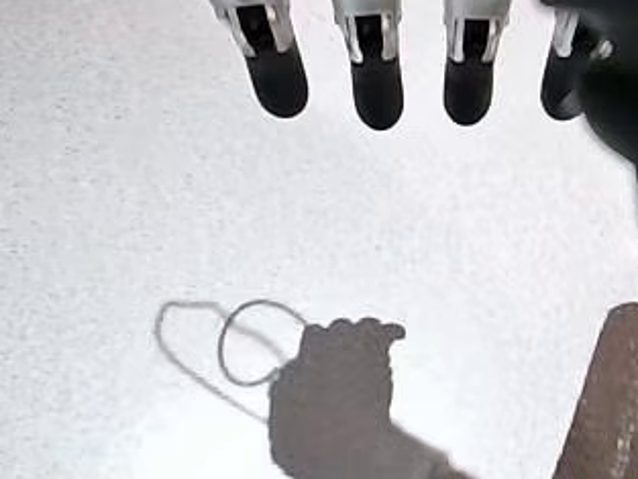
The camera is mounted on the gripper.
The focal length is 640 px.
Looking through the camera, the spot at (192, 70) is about 666 millimetres away.
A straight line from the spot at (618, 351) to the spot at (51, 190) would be 543 millimetres long.
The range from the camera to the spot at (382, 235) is 610 millimetres.
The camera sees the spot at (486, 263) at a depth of 604 millimetres.
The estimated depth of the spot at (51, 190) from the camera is 609 millimetres.
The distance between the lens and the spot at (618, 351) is 576 millimetres.
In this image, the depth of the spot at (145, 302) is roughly 574 millimetres.
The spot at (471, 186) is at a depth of 634 millimetres.
